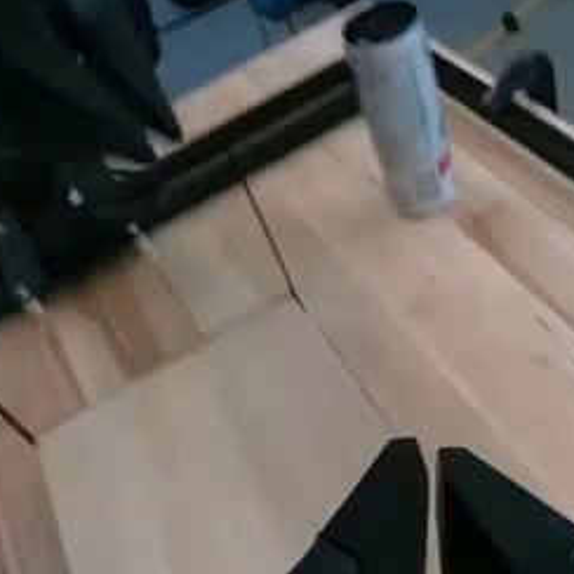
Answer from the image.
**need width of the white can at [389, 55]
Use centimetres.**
5 centimetres

